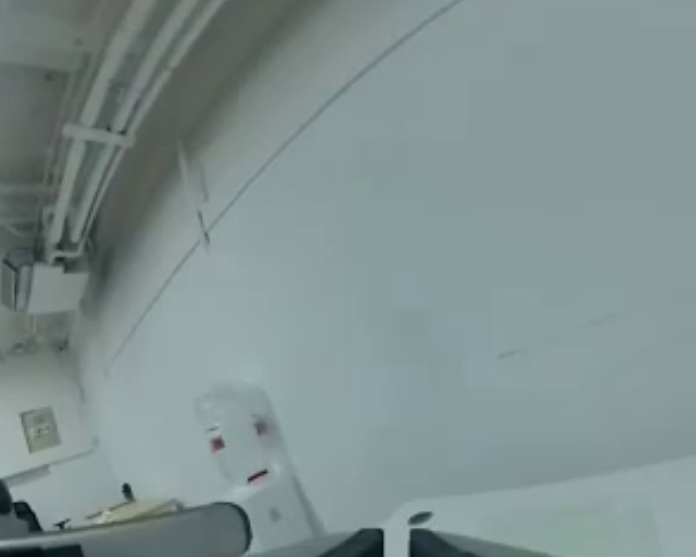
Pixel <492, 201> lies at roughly 92 centimeters from the camera.
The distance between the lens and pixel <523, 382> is 85 centimeters.
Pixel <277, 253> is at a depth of 147 centimeters.
